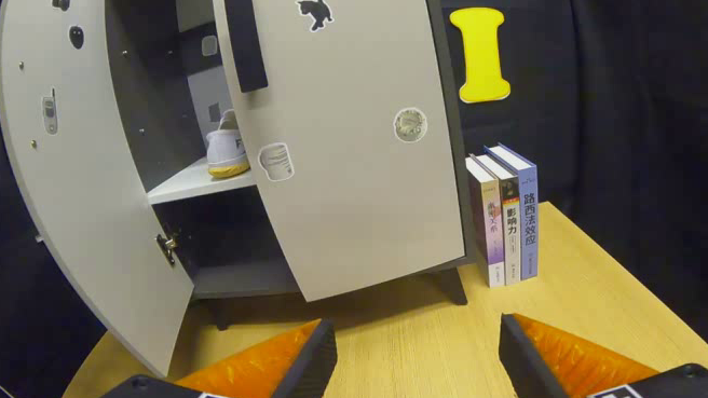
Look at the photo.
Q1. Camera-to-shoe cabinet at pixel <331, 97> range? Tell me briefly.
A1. 37.9 cm or so.

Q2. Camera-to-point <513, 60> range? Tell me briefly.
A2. 78.9 cm or so.

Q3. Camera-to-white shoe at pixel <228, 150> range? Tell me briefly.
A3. 47.1 cm or so.

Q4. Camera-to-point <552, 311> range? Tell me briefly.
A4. 46.1 cm or so.

